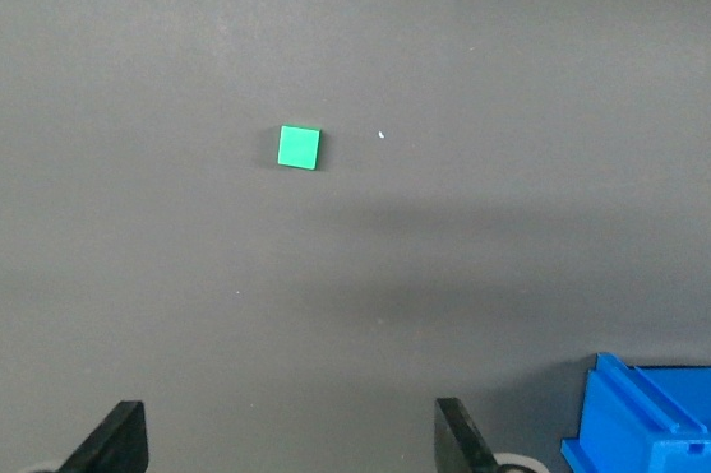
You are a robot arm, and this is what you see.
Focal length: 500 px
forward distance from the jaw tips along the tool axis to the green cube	318 millimetres
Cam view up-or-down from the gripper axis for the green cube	up
